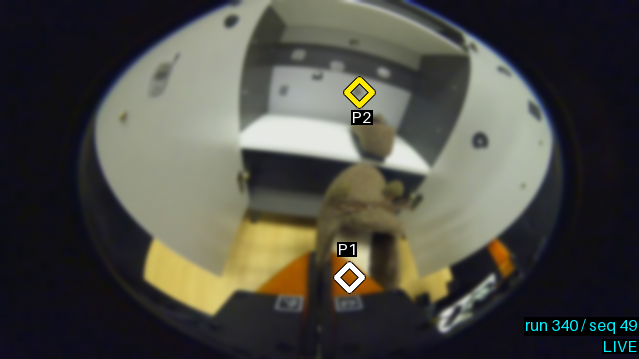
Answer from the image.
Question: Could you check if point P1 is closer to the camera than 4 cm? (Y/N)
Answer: N

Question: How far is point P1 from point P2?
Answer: 57 cm

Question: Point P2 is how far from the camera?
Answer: 45 cm

